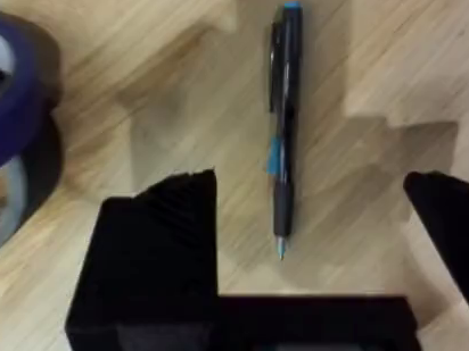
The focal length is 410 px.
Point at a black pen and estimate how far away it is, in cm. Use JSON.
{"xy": [285, 65], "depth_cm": 21.1}
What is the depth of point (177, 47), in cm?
21.9
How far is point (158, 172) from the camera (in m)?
0.24
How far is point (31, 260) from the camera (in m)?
0.26
